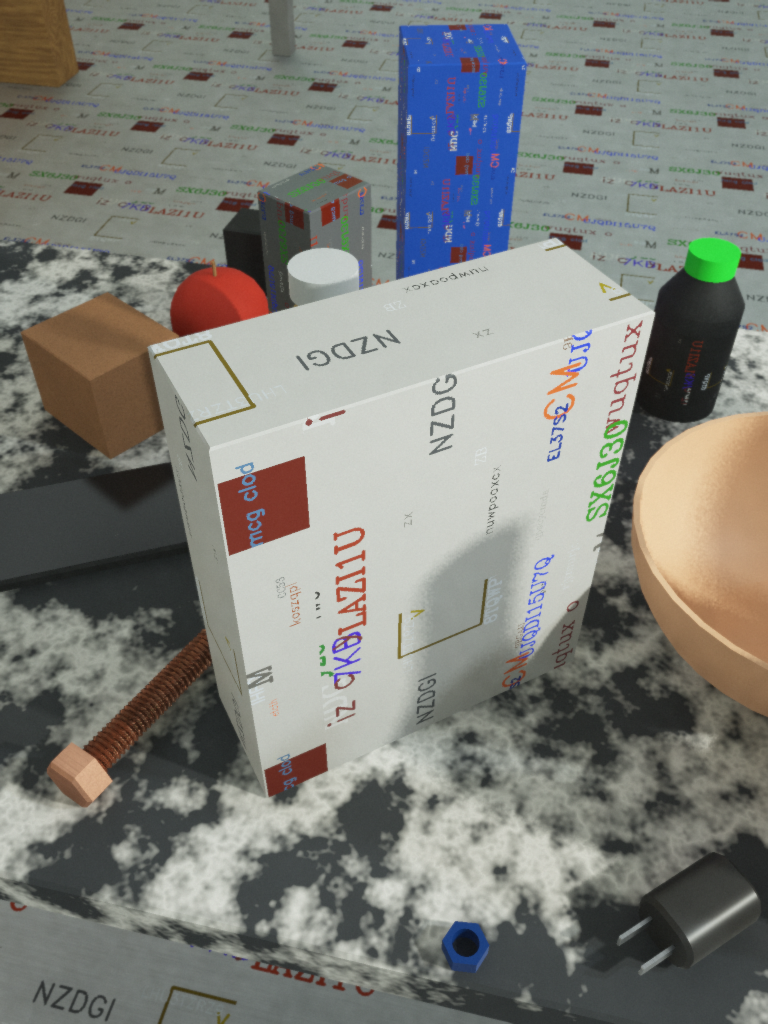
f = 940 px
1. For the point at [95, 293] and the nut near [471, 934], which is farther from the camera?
The point at [95, 293], it's more distant.
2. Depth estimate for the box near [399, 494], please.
Around 33.1 cm.
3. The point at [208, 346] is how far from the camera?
Estimated at 31.6 cm.
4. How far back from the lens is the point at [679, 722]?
Approximately 45.0 cm.
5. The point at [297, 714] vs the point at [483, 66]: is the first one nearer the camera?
yes
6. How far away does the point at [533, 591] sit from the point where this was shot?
About 41.5 cm.
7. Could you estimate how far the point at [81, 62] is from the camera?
281.8 cm.
